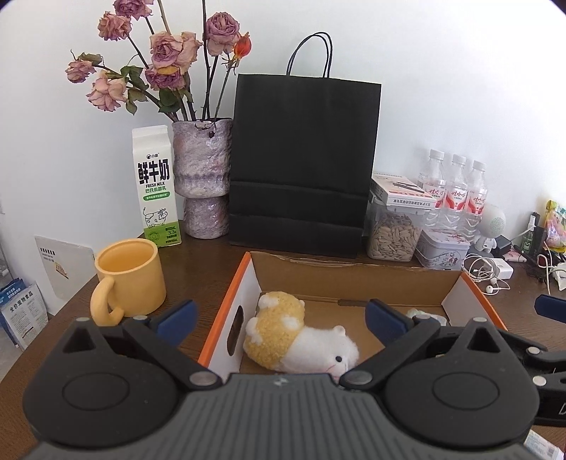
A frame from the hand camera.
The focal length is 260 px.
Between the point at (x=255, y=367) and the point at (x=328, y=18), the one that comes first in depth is the point at (x=255, y=367).
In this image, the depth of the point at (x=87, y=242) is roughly 728 mm.
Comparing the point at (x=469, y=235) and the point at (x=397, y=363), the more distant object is the point at (x=469, y=235).
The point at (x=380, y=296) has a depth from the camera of 364 mm.
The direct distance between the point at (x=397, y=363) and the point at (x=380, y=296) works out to 324 mm.
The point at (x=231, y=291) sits 273 mm from the camera.
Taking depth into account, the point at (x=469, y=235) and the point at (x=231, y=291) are 564 mm apart.
